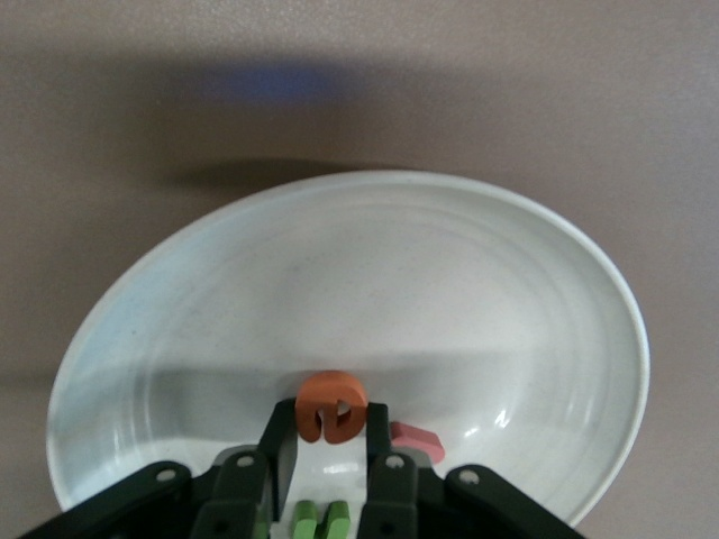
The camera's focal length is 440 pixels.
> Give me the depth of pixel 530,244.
About 13.8 cm.
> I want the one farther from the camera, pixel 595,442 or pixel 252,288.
Pixel 595,442.
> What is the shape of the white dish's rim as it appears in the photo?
The rim looks like an oval.
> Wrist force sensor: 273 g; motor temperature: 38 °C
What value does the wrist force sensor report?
273 g
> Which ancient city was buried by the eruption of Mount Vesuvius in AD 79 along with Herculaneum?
Pompeii was buried by the eruption along with Herculaneum.
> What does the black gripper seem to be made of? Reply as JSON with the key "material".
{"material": "plastic"}
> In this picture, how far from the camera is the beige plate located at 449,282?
About 14.9 cm.
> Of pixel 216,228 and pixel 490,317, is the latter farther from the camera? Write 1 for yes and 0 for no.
1
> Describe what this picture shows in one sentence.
A black robotic gripper holds a small orange, curled piece over a shiny white dish, with pink and green pieces also visible.
